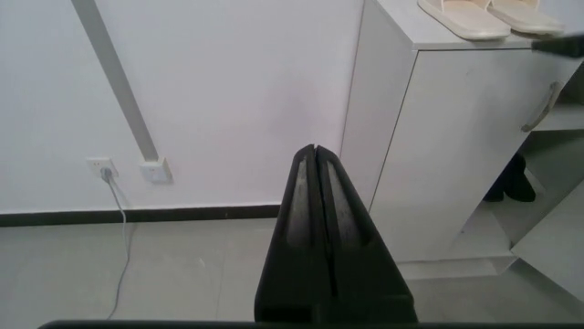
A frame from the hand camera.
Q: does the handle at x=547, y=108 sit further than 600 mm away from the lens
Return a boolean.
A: false
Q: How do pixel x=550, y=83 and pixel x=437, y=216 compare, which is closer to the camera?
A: pixel x=550, y=83
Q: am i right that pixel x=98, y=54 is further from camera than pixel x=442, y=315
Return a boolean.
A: false
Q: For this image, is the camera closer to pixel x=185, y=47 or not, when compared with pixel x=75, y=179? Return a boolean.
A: true
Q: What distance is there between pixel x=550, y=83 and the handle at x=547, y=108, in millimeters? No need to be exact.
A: about 33 mm
